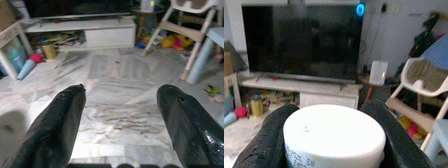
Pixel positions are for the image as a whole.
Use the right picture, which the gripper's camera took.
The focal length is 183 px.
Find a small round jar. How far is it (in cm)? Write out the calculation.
Location: (334, 150)
Edges: (286, 159), (382, 160)
Size in the image = √((382 − 286)² + (160 − 159)²) = 96 px
Real size ≈ 3.2 cm
Distance = focal length × real size / size in the image = 183 × 3.2 / 96 = 6.1 cm
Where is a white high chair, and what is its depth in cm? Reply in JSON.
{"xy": [429, 88], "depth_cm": 108.0}
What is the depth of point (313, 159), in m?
0.056
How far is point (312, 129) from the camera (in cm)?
6.4
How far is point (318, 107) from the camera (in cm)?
7.8
